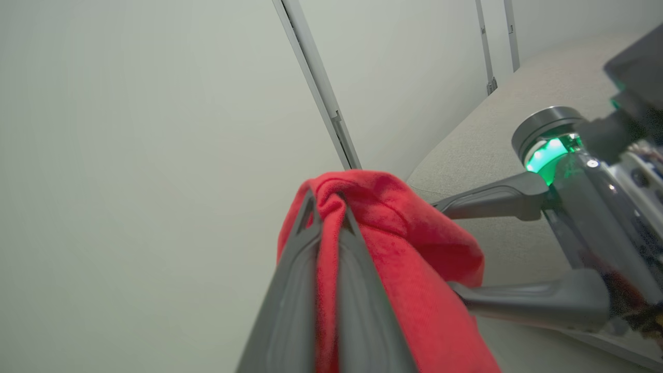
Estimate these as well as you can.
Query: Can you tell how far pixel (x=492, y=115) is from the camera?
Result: 64 centimetres
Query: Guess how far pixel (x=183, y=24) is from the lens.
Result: 50 centimetres
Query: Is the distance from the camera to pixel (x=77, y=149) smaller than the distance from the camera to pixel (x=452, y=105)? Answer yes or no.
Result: yes
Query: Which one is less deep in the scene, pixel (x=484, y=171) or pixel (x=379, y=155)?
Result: pixel (x=484, y=171)
